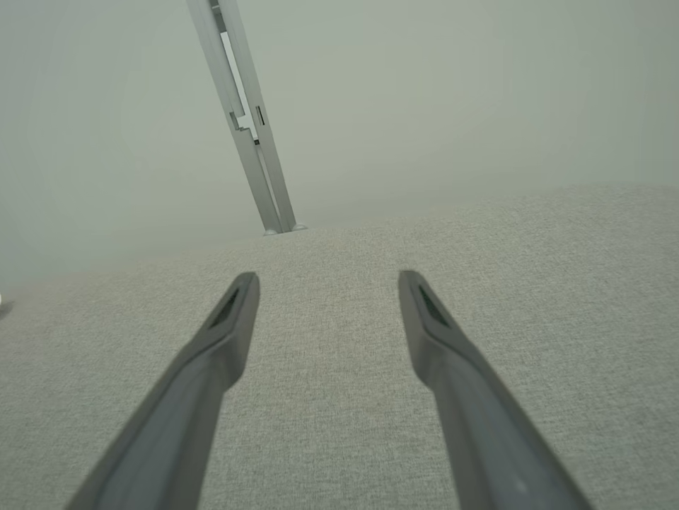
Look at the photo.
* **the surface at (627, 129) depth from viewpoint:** 70.3 cm.
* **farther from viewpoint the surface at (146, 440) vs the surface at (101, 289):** The surface at (101, 289).
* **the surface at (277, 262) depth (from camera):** 39.8 cm.
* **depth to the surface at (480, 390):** 7.0 cm.
